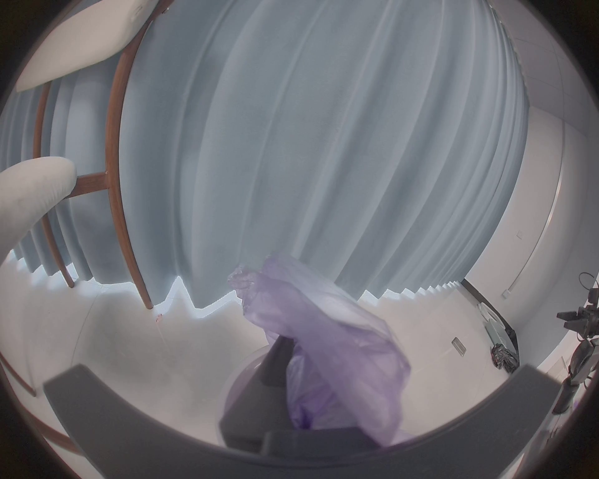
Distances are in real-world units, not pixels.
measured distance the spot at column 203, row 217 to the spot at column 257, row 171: 16 cm
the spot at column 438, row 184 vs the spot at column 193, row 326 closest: the spot at column 193, row 326
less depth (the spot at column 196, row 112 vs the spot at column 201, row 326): the spot at column 196, row 112
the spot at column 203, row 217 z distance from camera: 29 cm
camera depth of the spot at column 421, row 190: 42 cm
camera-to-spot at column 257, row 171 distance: 35 cm
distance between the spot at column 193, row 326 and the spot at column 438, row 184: 97 cm
